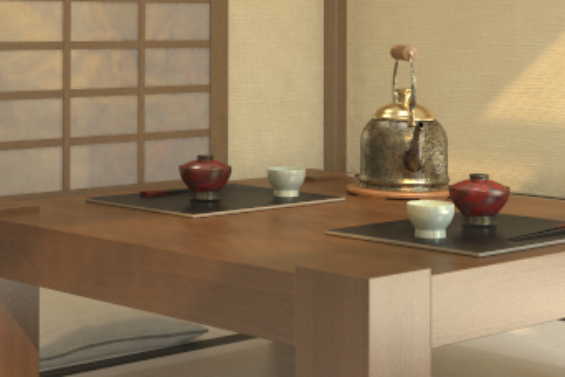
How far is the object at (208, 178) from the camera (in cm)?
275.6
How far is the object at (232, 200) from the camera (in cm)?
279.1
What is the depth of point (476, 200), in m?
2.395
